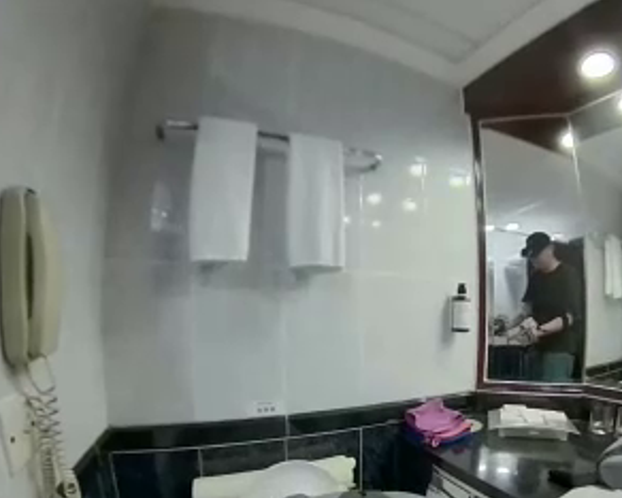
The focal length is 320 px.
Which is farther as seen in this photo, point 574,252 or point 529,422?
point 574,252

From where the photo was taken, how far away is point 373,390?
34.47 inches

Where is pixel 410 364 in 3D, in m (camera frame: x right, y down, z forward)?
(0.307, 0.357, 0.925)

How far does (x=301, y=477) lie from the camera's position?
590 millimetres

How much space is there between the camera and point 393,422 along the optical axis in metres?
0.871

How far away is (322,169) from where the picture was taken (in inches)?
33.78

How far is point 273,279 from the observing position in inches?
33.60

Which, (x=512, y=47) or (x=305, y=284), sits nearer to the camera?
(x=305, y=284)

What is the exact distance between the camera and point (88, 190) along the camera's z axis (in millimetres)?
646

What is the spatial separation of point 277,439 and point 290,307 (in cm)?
36.3

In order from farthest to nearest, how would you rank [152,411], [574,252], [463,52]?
1. [463,52]
2. [574,252]
3. [152,411]

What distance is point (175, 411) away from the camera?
715mm

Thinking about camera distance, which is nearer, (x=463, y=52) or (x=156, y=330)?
(x=156, y=330)

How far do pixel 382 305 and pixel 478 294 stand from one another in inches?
15.87

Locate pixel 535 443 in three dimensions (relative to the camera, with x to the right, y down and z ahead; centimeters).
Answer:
(62.8, 52.3, 65.3)

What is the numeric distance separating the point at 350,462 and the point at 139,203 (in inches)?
34.83

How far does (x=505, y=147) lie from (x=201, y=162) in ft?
3.689

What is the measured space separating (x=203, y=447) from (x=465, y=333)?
905mm

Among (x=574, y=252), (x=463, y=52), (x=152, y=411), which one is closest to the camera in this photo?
(x=152, y=411)

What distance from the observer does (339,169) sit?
879mm

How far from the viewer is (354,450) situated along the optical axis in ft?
2.688

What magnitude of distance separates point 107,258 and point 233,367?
0.409m

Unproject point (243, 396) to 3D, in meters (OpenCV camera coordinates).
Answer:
(-0.182, 0.372, 0.770)
